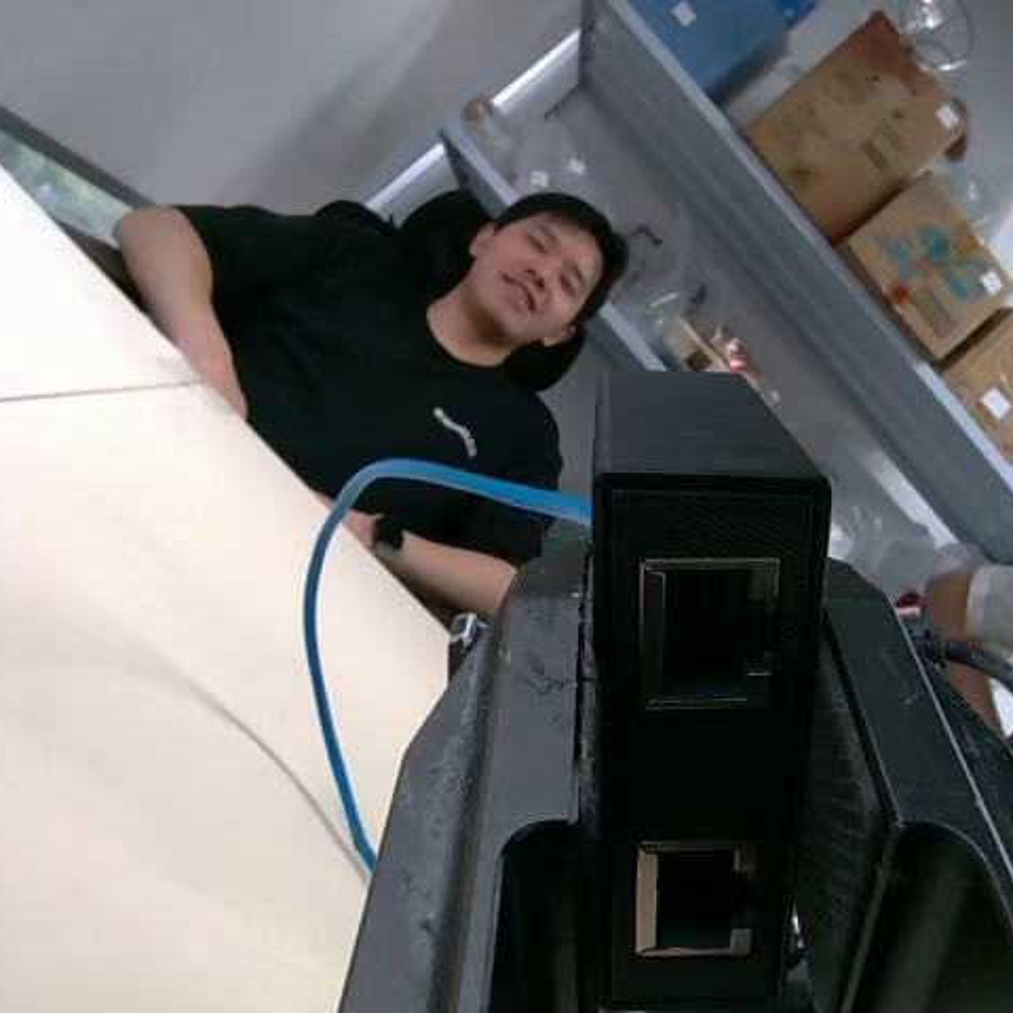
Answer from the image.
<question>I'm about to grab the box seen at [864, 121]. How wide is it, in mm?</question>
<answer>roughly 274 mm</answer>
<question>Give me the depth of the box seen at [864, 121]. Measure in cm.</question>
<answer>roughly 130.4 cm</answer>
